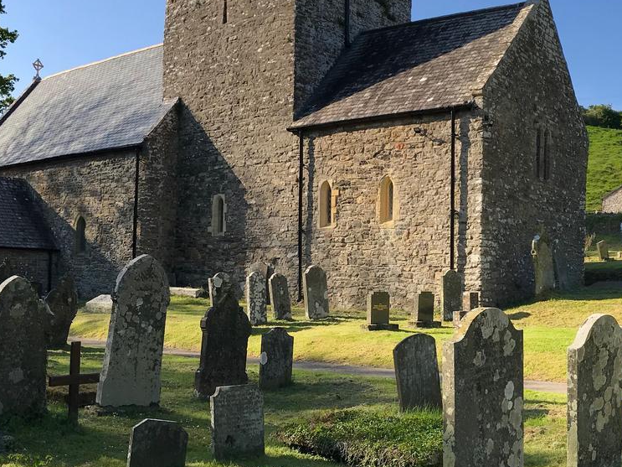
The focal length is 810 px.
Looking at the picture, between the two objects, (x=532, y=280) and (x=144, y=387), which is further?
(x=532, y=280)

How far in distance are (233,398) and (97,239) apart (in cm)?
2288

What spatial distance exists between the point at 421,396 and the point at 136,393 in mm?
3965

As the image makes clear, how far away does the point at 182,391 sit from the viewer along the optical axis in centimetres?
1329

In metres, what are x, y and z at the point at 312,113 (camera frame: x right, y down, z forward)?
(0.16, -3.77, 26.12)

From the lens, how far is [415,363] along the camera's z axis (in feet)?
34.0

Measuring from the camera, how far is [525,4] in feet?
78.5

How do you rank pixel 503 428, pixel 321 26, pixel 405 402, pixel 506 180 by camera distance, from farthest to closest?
pixel 321 26
pixel 506 180
pixel 405 402
pixel 503 428

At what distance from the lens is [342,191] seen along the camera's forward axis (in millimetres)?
25110

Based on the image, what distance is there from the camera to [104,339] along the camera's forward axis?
22590 mm

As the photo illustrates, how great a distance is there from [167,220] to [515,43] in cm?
1374

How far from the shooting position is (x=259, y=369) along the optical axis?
14933 millimetres

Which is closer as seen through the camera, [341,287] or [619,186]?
[341,287]

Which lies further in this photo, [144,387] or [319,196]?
[319,196]

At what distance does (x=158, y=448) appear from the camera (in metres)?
8.34

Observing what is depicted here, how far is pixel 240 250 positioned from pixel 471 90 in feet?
32.9

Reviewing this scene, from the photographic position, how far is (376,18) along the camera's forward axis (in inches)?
1165

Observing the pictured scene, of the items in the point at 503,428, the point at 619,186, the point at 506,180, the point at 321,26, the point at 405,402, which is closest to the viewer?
the point at 503,428

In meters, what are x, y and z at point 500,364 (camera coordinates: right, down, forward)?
(1.48, 1.02, 6.14)

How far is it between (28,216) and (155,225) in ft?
21.6

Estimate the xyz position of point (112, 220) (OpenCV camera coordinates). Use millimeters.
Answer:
(-6768, -435, 30307)

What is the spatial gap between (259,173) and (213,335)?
15745 millimetres

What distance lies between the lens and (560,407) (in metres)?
11.0
